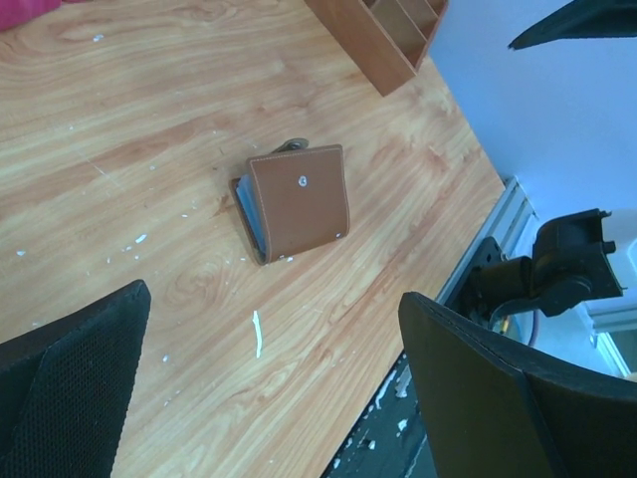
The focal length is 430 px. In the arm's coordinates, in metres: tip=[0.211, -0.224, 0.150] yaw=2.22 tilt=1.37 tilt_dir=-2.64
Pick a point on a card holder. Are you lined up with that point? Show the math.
Card holder: pixel (291, 196)
Where the gripper would land, going straight down: (133, 357)
Error right in the picture ≈ 0.094 m
Error up in the picture ≈ 0.134 m
Picture right, in the arm's axes = (cos(yaw), sin(yaw)) = (cos(2.22), sin(2.22)) = (-0.605, 0.797)
Picture up, in the arm's axes = (-sin(yaw), cos(yaw)) = (-0.797, -0.605)
Move = error right × picture right + error up × picture up = 0.094 × (-0.605, 0.797) + 0.134 × (-0.797, -0.605) = (-0.164, -0.006) m
Goal = tip + move = (0.211, -0.224) + (-0.164, -0.006) = (0.047, -0.230) m
Distance to move = √((-0.164)² + (-0.006)²) = 0.164 m
Lined up (within 0.02 m)? 0.164 ≥ 0.02, so no
